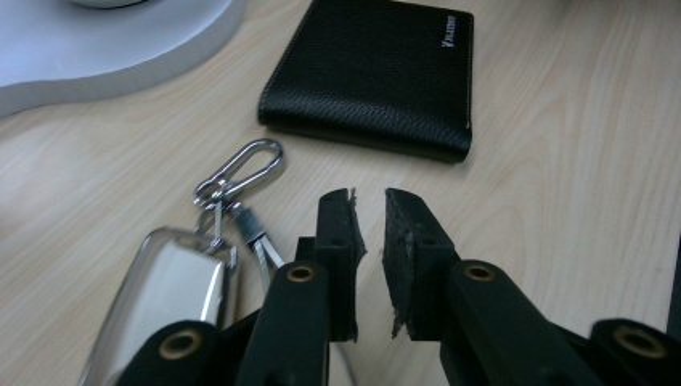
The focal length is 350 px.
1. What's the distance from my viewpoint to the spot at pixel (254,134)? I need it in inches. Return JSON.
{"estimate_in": 6.9}
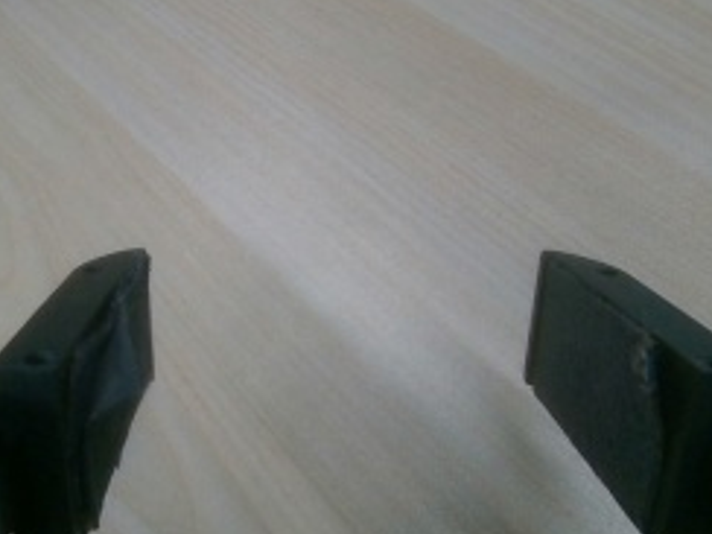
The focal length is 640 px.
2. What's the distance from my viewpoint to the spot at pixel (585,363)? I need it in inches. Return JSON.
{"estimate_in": 3.5}
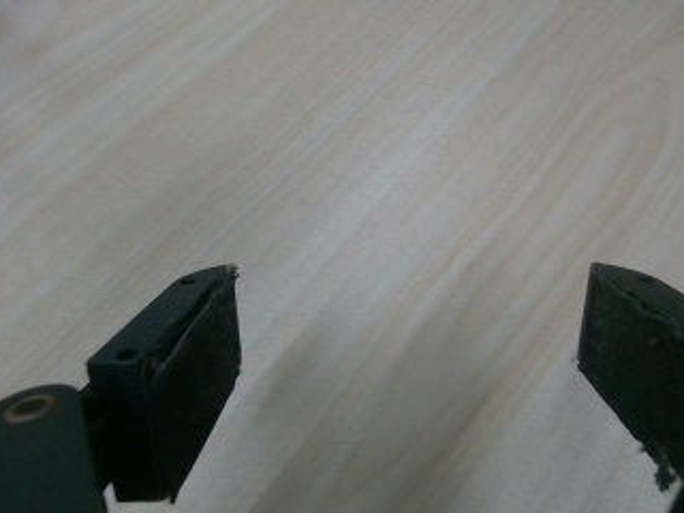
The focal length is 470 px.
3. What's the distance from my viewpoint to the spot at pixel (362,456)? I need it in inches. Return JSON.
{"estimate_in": 4.6}
